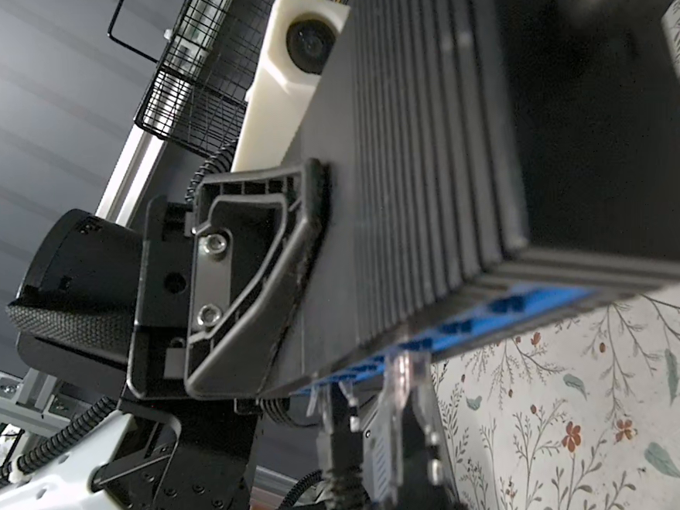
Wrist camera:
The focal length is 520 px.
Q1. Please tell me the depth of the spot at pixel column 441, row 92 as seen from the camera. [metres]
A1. 0.062

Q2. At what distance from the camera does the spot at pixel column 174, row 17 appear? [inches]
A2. 19.9

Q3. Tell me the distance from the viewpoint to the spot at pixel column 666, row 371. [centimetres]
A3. 30.5

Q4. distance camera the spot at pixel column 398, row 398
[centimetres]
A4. 8.9

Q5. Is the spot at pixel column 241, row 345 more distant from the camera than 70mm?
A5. Yes.

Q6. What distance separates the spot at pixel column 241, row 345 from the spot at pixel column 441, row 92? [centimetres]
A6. 10.2

